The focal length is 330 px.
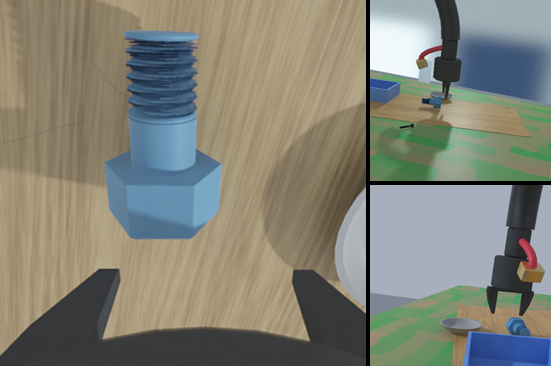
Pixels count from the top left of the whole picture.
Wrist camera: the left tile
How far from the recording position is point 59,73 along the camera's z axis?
0.107 m

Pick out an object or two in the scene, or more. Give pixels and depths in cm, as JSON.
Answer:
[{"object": "bolt", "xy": [162, 144], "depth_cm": 9.0}]

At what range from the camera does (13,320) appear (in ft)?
0.508

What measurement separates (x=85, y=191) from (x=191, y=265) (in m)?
0.053

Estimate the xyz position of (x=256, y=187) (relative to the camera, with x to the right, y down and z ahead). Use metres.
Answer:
(0.028, 0.002, 0.124)

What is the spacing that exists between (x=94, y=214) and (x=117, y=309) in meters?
0.050

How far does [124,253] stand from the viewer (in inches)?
5.44

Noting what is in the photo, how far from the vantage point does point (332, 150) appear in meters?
0.118

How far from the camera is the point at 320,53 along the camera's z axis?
0.103m

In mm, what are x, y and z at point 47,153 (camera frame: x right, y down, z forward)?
(-47, -10, 119)

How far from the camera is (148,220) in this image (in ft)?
0.309

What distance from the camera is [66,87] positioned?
10.9 cm

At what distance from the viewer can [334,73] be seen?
4.17 inches

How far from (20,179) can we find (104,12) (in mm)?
65

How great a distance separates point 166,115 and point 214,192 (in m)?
0.029
